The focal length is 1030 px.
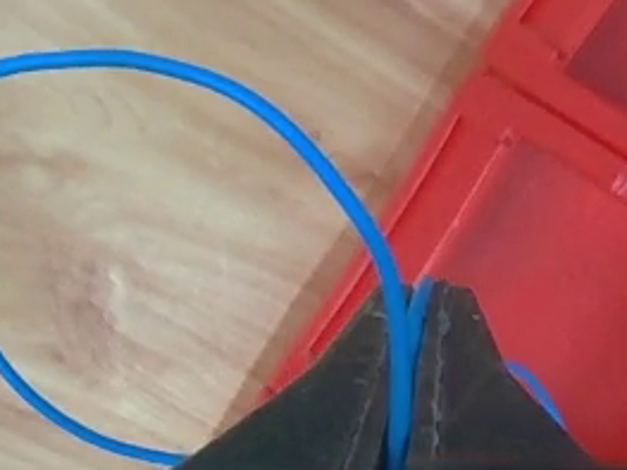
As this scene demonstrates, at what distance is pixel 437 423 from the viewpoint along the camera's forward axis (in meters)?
0.09

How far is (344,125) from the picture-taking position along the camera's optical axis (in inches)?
13.45

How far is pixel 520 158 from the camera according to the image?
346 millimetres

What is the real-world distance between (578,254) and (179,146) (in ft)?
0.47

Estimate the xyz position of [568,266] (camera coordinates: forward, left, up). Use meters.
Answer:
(0.357, -0.091, -0.011)

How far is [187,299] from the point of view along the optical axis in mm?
356

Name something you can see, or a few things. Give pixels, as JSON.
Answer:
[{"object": "thin blue cable", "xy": [67, 60]}]

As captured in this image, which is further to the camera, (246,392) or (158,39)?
(246,392)

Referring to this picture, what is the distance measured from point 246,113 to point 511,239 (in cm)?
10.1

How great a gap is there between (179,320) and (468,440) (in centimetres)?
27.6

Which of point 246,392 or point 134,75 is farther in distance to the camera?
point 246,392

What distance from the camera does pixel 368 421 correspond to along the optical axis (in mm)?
93

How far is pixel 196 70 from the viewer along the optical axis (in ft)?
1.09

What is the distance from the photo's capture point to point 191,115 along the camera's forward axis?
339 millimetres

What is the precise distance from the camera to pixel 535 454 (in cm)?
8.3

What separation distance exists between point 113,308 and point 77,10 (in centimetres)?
9.8

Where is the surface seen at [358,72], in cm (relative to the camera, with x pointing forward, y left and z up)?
(33.8, -1.6, 5.4)
